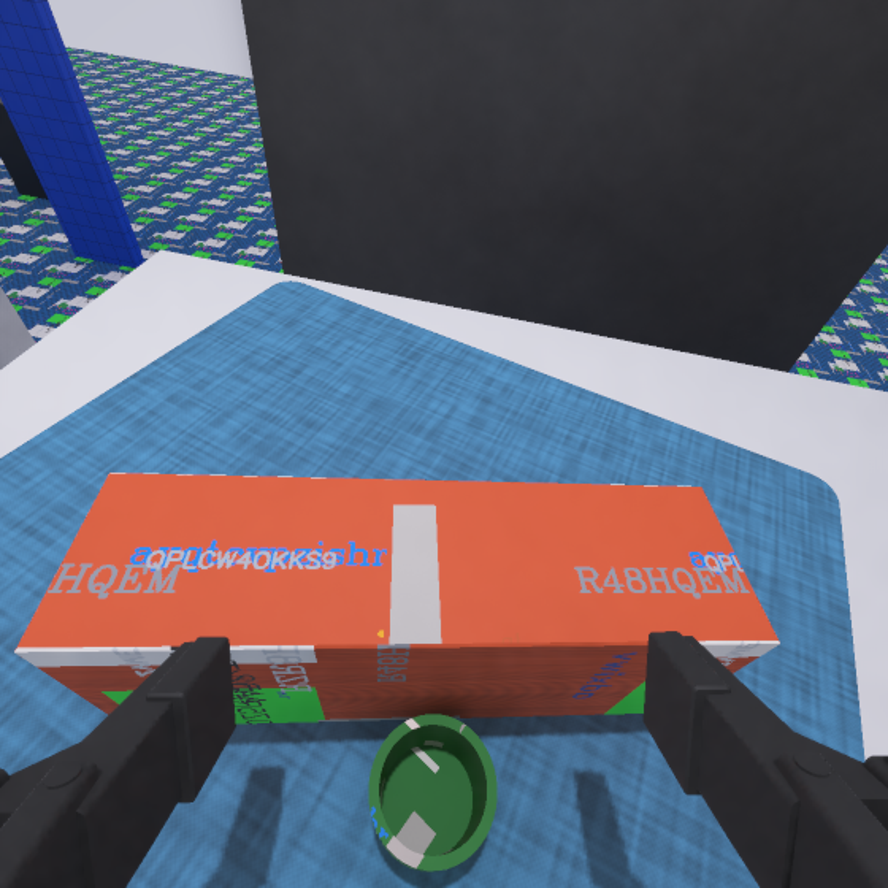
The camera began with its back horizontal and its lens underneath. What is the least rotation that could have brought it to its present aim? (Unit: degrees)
43
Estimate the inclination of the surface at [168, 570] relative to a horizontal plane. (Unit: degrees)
0
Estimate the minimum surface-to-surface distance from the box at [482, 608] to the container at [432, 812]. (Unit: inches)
0.2
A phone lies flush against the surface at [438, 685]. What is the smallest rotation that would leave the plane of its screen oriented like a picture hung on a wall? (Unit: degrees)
0
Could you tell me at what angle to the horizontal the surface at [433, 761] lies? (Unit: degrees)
0
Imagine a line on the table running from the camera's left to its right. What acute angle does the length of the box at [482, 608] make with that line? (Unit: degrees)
3
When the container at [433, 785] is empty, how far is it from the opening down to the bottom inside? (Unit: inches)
1.1
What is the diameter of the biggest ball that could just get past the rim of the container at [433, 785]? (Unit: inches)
1.4
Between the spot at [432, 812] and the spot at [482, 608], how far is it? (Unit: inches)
3.5
